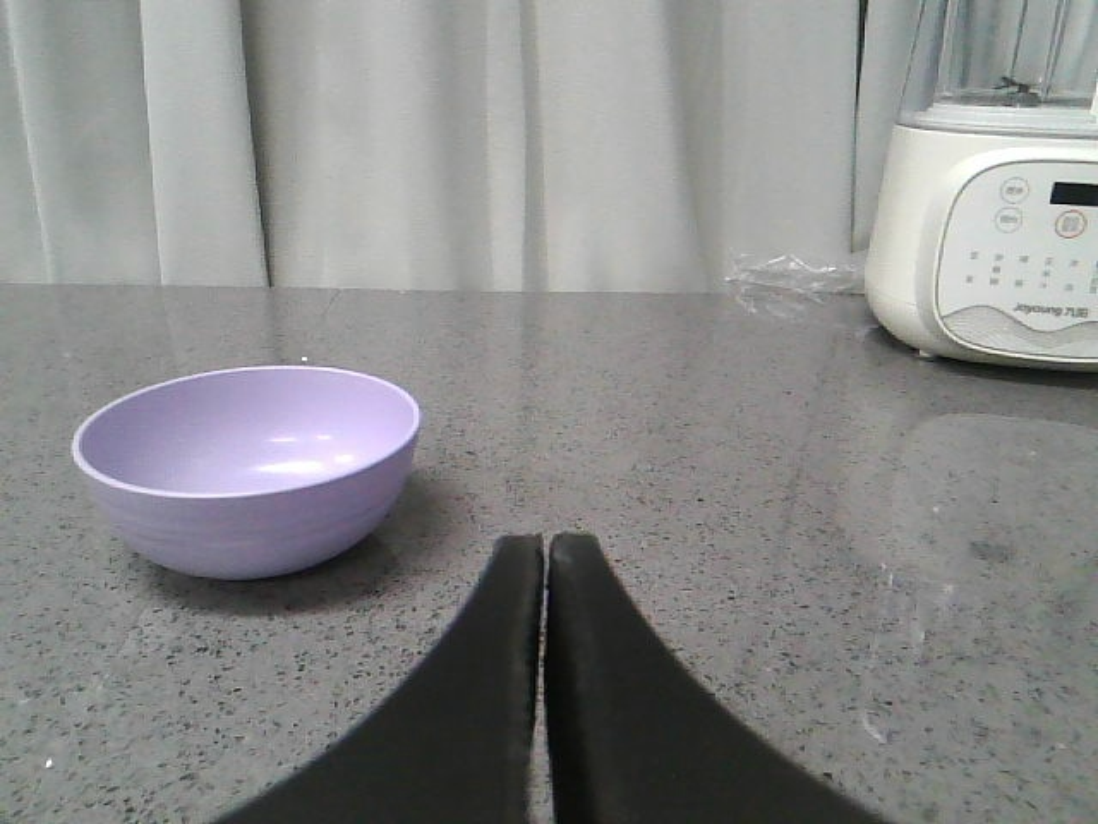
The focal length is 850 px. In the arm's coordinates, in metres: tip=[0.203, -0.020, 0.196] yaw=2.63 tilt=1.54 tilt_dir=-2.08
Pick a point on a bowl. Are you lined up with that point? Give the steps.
Bowl: at (253, 471)
Where the gripper would land, going straight down: below the picture
Error right in the picture ≈ -0.128 m
Error up in the picture ≈ 0.252 m
Picture right, in the arm's axes = (cos(yaw), sin(yaw)) = (cos(2.63), sin(2.63)) = (-0.872, 0.490)
Picture up, in the arm's axes = (-sin(yaw), cos(yaw)) = (-0.490, -0.872)
Move = error right · picture right + error up · picture up = -0.128 · (-0.872, 0.490) + 0.252 · (-0.490, -0.872) = (-0.012, -0.282) m
New position = tip + move = (0.203, -0.020) + (-0.012, -0.282) = (0.191, -0.302) m
Distance to move = √((-0.012)² + (-0.282)²) = 0.282 m
Lined up (within 0.02 m)? 0.282 ≥ 0.02, so no
